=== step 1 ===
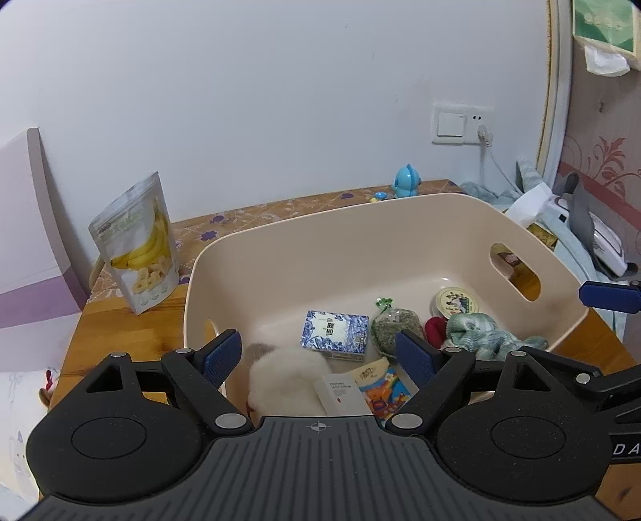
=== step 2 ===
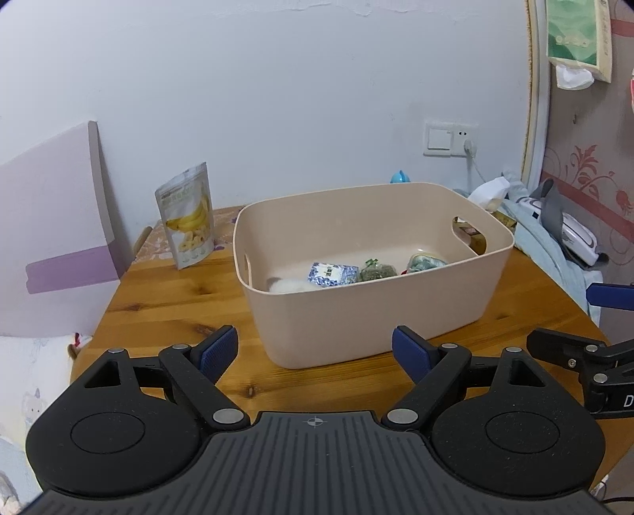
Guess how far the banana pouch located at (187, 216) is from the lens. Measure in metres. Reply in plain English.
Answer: Around 0.446 m.
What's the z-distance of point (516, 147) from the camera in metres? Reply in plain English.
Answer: Its depth is about 0.710 m.
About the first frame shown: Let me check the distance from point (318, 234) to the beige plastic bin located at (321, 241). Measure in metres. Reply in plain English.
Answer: About 0.008 m, straight-line.
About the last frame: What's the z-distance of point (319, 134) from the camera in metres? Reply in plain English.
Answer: Point (319, 134) sits about 0.626 m away.
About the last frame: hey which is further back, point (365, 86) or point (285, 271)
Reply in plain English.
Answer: Point (365, 86) sits farther back.
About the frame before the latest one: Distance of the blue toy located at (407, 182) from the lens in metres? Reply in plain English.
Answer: Roughly 0.506 m from the viewpoint.
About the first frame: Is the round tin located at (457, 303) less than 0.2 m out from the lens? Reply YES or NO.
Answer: NO
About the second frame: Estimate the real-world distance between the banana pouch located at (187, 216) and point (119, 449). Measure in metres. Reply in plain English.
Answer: Around 0.451 m, point to point.
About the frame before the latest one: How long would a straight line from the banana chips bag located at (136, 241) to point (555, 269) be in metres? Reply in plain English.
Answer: Roughly 0.446 m in a straight line.
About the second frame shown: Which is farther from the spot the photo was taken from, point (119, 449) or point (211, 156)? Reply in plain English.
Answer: Point (211, 156) is deeper.
